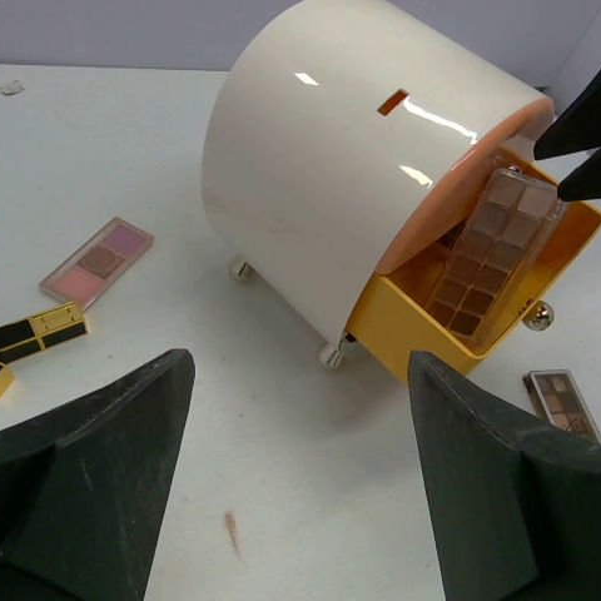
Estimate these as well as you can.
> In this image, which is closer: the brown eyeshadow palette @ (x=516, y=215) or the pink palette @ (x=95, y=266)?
That's the brown eyeshadow palette.
